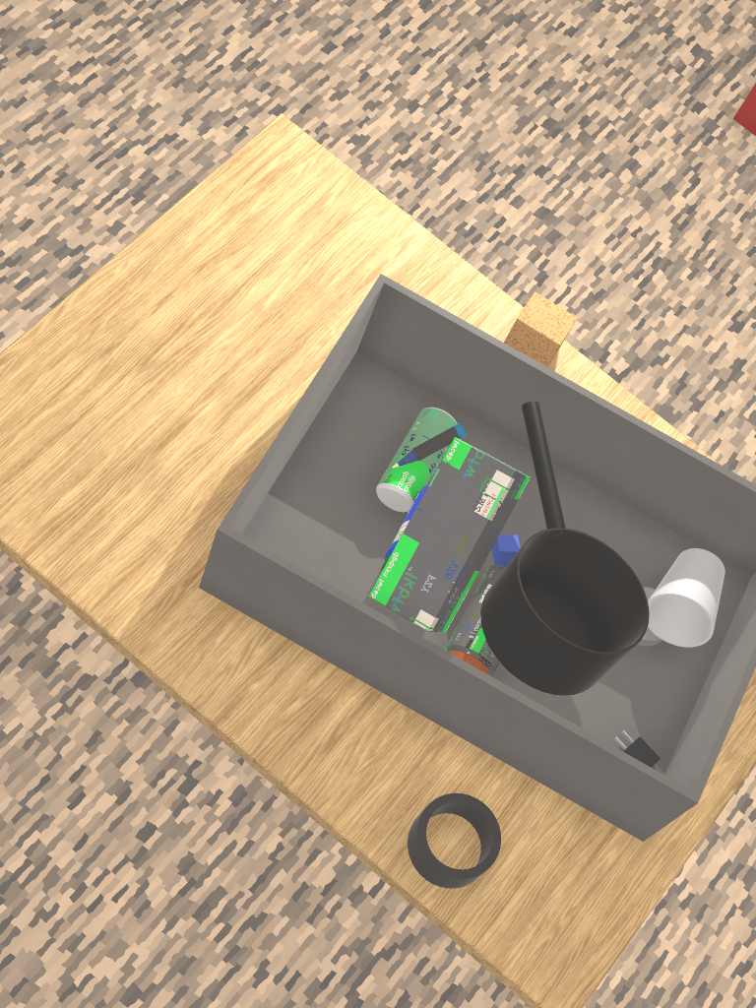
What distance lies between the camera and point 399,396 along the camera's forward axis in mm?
2165

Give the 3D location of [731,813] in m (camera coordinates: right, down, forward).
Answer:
(0.594, 0.520, 2.844)

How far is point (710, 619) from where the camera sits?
2014 millimetres

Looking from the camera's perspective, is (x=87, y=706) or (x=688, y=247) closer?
(x=87, y=706)

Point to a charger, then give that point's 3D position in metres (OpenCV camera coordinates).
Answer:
[639, 750], at (0.309, 0.292, 2.006)

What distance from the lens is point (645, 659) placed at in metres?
2.081

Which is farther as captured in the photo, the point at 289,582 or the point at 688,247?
the point at 688,247

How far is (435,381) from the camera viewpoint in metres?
2.148

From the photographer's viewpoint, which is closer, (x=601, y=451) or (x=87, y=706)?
(x=601, y=451)

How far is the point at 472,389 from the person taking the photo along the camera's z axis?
2124 millimetres

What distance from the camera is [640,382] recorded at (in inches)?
125.02

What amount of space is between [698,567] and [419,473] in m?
0.356

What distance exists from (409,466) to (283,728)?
358 mm

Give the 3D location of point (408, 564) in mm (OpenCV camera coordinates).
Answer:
(33, 67, 1875)

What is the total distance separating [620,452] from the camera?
2.082m

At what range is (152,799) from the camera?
8.681 feet

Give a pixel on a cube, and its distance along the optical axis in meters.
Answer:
(505,548), 2.012 meters

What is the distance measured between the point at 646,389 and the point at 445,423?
3.788 ft

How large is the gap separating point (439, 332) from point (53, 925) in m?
1.115
